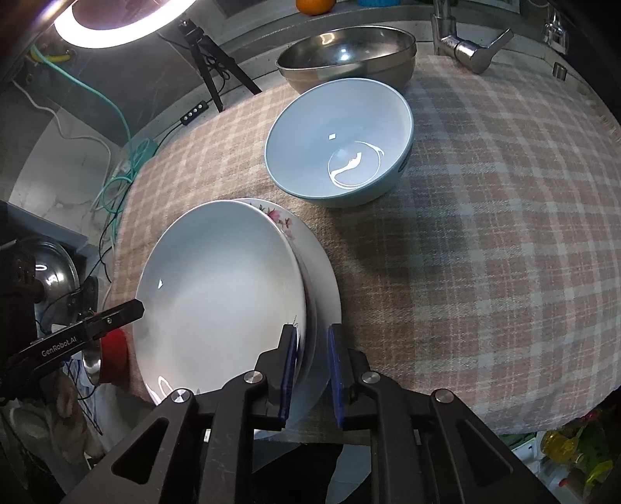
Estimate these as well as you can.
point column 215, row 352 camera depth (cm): 17
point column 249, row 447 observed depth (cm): 5
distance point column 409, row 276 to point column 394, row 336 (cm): 4
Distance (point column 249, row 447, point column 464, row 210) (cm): 20
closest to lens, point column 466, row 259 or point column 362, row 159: point column 466, row 259
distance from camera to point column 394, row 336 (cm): 15
